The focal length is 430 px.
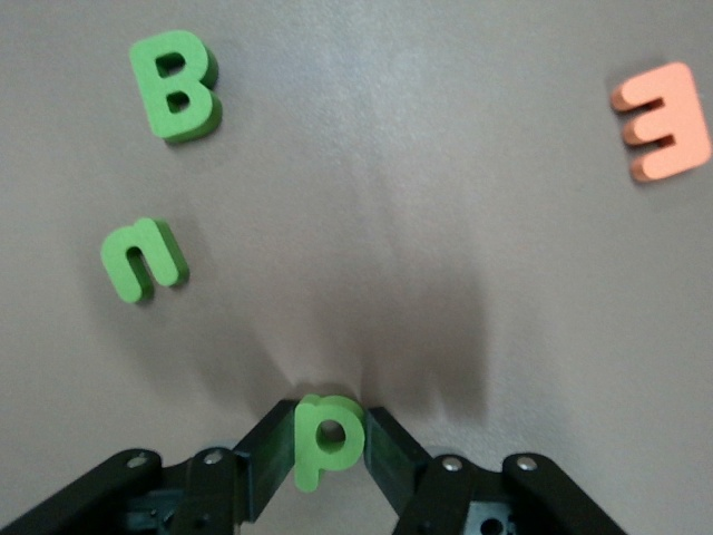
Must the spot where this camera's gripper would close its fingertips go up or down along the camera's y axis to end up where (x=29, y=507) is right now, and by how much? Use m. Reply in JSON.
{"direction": "down", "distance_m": 0.028}

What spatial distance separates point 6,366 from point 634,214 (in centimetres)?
22.9

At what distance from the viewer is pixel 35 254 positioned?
154 millimetres

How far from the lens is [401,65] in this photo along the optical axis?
139mm

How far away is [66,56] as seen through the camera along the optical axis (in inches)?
5.71

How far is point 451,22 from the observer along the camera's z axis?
0.448 feet

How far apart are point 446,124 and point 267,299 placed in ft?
0.275

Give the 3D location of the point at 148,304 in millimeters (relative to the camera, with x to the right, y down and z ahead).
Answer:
(-75, 12, 153)

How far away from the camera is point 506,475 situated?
0.103 m

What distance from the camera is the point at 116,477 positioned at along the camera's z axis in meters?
0.097

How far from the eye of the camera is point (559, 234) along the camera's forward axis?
0.142m

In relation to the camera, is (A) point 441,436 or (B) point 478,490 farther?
(A) point 441,436

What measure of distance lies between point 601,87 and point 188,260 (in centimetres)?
14.8

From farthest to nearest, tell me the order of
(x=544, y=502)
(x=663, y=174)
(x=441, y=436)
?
1. (x=441, y=436)
2. (x=663, y=174)
3. (x=544, y=502)

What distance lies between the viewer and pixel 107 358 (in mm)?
157

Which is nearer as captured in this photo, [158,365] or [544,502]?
[544,502]

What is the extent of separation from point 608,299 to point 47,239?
0.196 metres

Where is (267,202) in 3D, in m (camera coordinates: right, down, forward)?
(-0.031, -0.024, 0.147)

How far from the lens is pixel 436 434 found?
0.501ft

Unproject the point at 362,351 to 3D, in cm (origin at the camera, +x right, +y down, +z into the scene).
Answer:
(0.1, 2.8, 15.1)

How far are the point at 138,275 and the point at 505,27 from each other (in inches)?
5.74

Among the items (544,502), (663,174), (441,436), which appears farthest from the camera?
(441,436)

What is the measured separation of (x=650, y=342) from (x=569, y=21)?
0.354 feet

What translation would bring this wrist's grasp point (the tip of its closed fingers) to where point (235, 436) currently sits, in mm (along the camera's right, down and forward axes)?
(-35, -2, -7)

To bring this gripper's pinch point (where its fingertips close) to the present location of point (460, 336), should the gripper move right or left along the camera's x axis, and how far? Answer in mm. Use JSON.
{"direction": "right", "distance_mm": 45}

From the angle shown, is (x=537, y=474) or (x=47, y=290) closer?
(x=537, y=474)

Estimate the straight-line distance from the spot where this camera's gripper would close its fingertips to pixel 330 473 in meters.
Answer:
0.013
